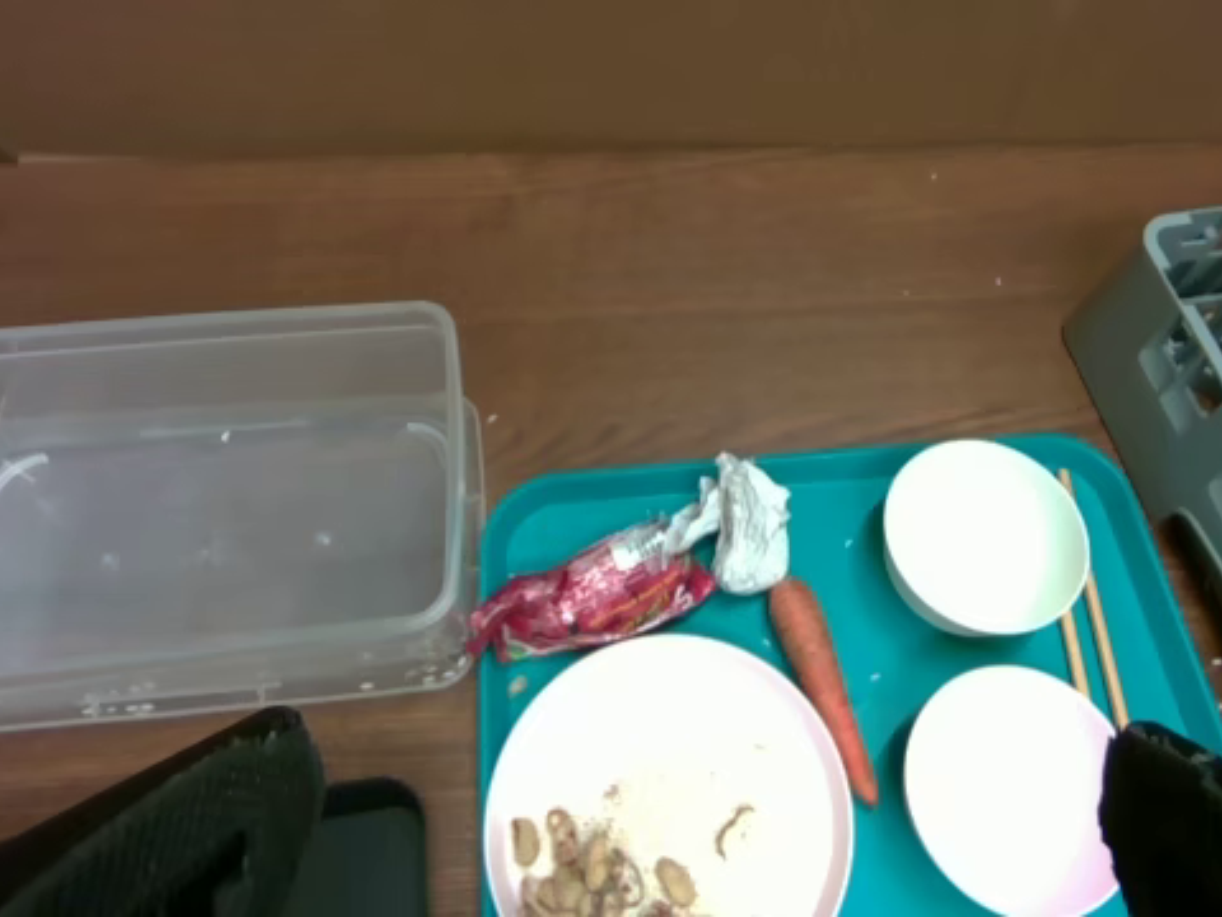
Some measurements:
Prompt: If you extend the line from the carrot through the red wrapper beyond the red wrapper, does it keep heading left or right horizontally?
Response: left

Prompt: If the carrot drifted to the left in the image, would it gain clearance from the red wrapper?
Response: no

